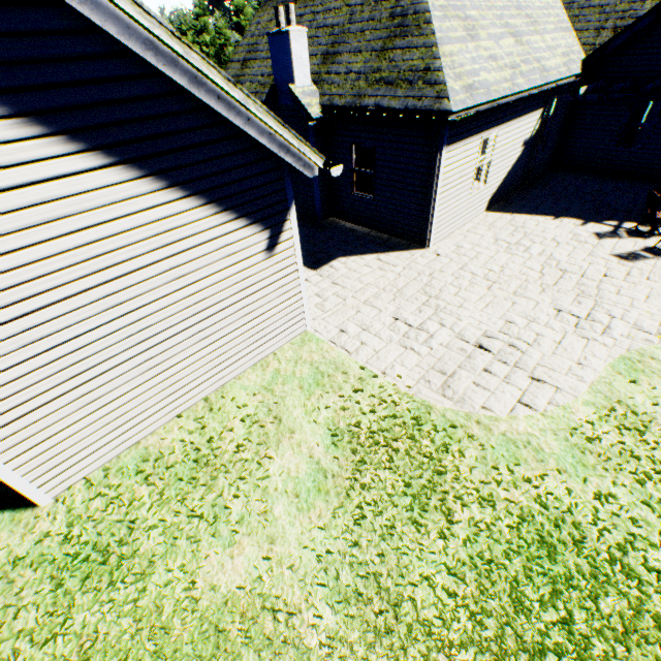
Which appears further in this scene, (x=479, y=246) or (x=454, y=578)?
(x=479, y=246)

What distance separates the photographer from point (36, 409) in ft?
13.6

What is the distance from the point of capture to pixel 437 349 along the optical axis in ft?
21.7

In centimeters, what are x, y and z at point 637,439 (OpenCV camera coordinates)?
(456, 162, 491)

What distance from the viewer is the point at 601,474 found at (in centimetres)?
450

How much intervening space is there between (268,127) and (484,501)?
5.61 m

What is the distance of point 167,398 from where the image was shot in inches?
216

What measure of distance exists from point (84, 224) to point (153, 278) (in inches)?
38.9

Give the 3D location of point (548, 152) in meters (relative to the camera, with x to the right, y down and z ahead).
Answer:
(9.14, -7.45, 13.83)

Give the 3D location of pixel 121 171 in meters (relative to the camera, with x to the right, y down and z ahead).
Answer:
(-2.37, -1.80, 3.74)

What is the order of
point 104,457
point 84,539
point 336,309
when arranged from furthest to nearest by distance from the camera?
point 336,309, point 104,457, point 84,539

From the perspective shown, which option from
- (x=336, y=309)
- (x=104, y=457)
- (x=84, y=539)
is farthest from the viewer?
(x=336, y=309)

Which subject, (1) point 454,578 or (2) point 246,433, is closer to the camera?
(1) point 454,578

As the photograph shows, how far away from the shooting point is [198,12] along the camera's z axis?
166 feet

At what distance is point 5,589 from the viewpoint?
13.1 feet

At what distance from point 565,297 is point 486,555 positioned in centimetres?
613

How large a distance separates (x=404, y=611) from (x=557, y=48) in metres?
17.0

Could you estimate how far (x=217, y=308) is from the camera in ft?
17.8

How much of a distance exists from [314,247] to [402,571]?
8.60m

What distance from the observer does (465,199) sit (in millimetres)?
10180

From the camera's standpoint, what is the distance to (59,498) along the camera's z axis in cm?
481

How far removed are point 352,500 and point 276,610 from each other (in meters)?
1.47

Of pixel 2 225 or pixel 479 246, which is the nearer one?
pixel 2 225
